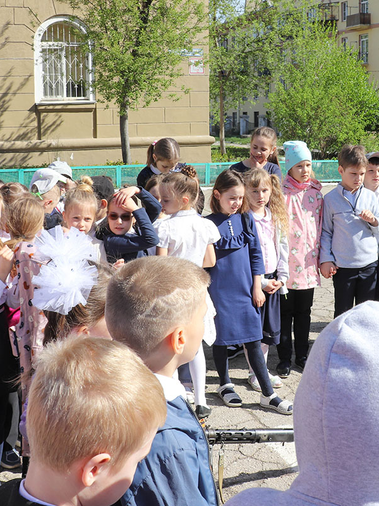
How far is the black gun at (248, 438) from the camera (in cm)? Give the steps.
Edge pixels: (203, 431), (293, 431)
Actual size: about 34.6 cm
Apparent size = 293 - 203 = 90 px
Focal length: about 640 px
Distance from the camera = focal length * actual size / apparent size = 640 * 34.6 / 90 = 246.0 cm
